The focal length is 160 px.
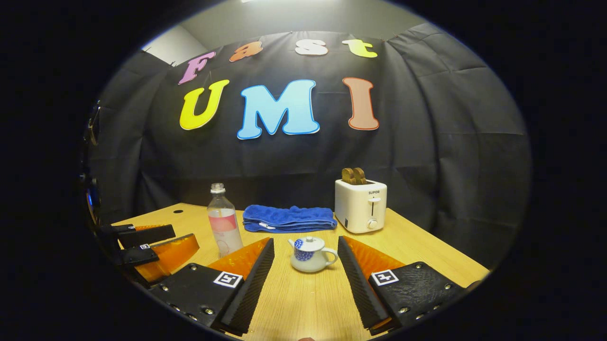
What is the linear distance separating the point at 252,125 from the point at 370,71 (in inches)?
27.97

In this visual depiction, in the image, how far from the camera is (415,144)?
1.780 ft

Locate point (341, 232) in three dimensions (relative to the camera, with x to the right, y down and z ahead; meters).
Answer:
(0.116, 0.204, 0.431)

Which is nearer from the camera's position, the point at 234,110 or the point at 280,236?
the point at 280,236

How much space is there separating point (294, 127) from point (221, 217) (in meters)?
0.481

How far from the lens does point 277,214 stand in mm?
528

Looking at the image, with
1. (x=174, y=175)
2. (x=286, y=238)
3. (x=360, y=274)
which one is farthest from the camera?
(x=174, y=175)

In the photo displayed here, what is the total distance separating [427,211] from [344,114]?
0.624 m

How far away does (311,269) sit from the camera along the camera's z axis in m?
0.234

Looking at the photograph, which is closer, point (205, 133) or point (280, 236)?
point (280, 236)

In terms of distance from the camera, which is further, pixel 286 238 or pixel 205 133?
pixel 205 133

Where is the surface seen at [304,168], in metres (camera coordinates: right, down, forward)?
(-0.001, -0.026, 0.615)

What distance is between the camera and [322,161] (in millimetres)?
613

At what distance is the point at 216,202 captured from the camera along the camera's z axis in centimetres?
25.2

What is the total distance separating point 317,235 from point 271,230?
0.462 feet

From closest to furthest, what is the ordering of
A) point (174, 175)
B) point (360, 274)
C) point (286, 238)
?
point (360, 274), point (286, 238), point (174, 175)

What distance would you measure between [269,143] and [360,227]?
484 mm

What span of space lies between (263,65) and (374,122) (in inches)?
26.71

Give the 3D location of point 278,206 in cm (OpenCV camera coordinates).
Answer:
(-11.1, 15.7, 63.3)

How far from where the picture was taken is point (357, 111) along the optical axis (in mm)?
602

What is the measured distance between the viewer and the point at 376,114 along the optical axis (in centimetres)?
60.6

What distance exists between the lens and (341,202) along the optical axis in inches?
19.51

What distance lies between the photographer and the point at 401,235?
1.122ft
